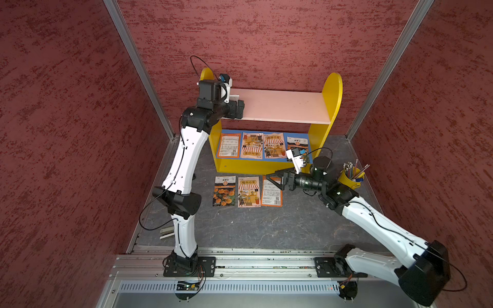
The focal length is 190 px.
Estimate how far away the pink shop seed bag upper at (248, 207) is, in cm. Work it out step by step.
True size ≈ 11.5 cm
Endpoints: (237, 207), (260, 207)
Size in pixels = 260 - 237 = 23 px
Depth = focal length * true size / size in pixels = 190 * 11.5 / 23 = 95.0 cm
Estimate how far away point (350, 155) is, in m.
1.161
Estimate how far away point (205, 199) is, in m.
0.943
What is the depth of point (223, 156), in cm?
94.0
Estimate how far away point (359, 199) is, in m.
0.533
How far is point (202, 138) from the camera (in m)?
0.512
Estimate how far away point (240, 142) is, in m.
0.998
